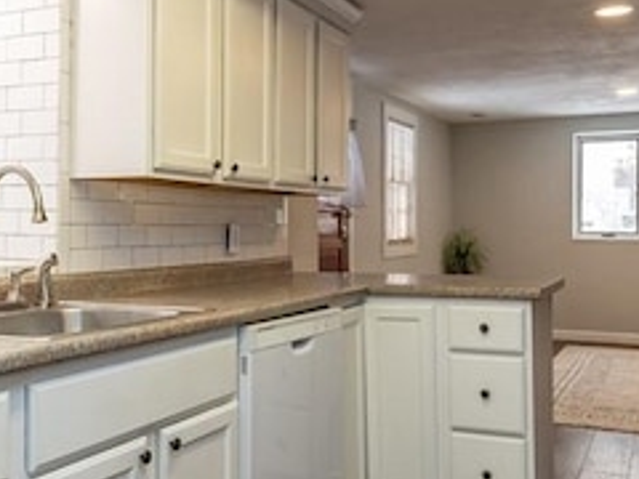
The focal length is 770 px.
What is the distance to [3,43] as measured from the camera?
2.39m

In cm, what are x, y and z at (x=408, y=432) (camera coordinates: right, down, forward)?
(33, 73, 293)

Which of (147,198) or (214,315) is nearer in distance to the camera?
(214,315)

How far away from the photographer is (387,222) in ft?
20.8

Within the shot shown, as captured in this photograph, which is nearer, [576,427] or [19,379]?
[19,379]

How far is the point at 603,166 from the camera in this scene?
7.68m

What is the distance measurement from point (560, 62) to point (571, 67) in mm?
202

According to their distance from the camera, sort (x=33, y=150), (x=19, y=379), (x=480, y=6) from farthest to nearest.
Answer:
(x=480, y=6) > (x=33, y=150) > (x=19, y=379)

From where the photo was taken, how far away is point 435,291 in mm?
2875

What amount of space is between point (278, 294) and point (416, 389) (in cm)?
73

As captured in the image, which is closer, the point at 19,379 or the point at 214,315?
the point at 19,379

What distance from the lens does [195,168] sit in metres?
2.52

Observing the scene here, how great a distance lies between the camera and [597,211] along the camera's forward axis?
7.71 metres

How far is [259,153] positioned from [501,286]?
1.01 m

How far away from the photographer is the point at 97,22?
2.34m

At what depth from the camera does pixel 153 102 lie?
2285 millimetres

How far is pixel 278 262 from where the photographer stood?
12.0ft

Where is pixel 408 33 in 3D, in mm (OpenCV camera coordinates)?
(480, -1135, 4266)

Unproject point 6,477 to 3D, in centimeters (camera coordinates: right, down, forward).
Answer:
(-56, 42, 135)

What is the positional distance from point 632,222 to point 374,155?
3062 millimetres

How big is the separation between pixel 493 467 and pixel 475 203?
5.45 m

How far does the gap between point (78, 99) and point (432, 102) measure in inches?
186

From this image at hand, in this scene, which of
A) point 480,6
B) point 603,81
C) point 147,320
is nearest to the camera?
point 147,320
